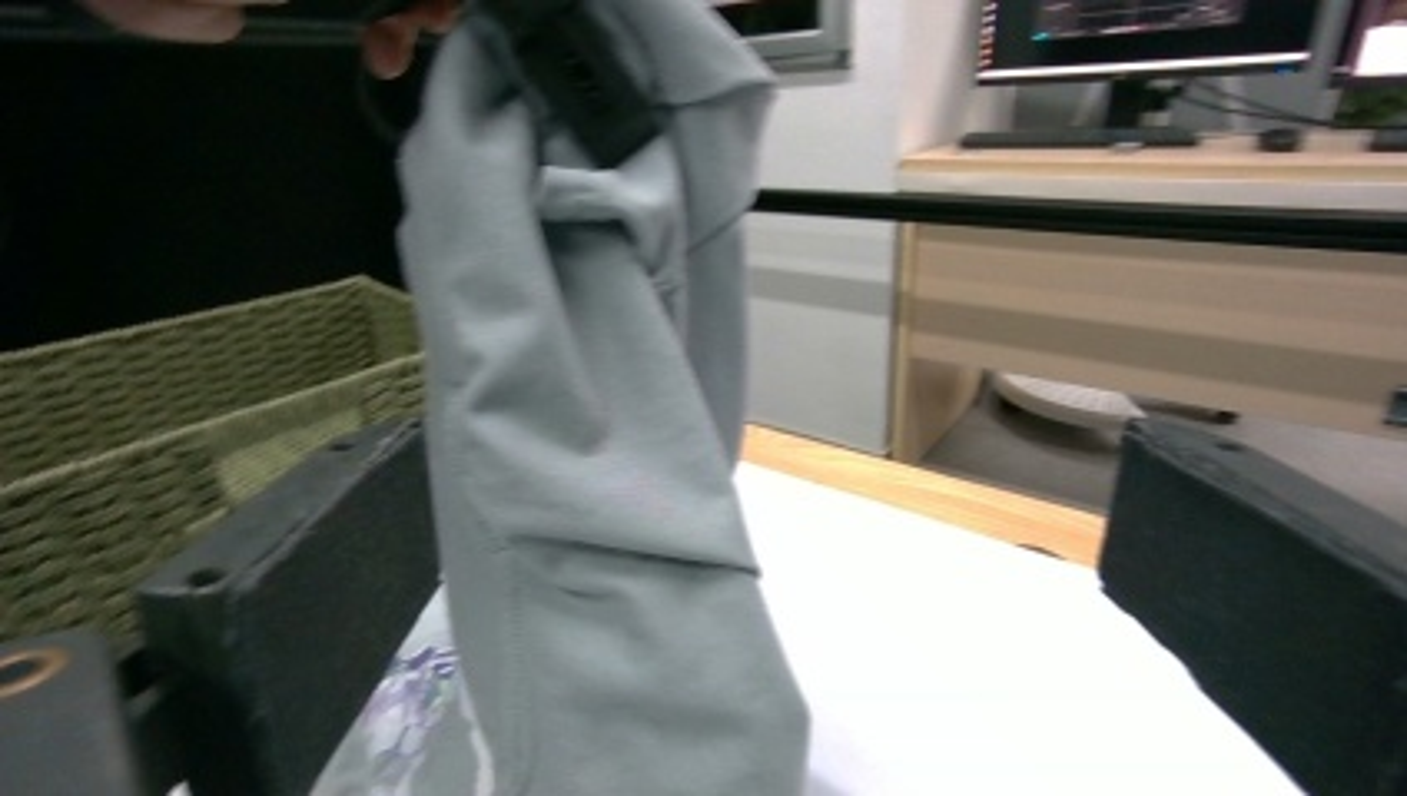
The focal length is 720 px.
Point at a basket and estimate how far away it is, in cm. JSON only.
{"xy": [164, 412], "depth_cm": 56.0}
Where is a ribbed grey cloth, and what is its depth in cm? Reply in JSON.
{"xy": [572, 263], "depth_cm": 20.4}
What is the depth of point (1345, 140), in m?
1.265
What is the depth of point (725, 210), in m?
0.219
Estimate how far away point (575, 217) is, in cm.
19.9
